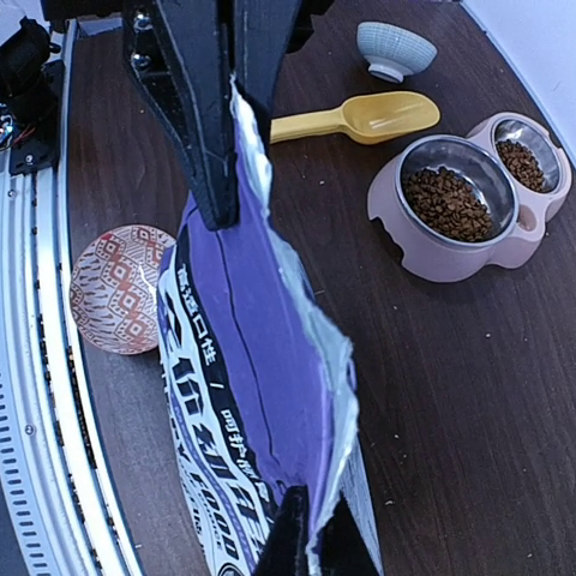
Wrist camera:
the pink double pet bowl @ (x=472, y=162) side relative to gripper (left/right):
right
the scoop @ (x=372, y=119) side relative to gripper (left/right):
right
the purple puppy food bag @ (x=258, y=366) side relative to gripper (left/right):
left
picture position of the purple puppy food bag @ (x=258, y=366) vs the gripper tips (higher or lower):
higher
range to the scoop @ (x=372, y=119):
44.5 cm
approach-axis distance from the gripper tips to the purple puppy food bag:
2.6 cm
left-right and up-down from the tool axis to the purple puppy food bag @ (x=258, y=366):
left 1.5 cm, then up 2.5 cm
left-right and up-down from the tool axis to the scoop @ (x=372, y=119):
right 7.2 cm, then up 8.6 cm
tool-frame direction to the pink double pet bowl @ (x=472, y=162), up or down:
up
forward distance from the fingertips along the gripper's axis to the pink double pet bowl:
38.4 cm
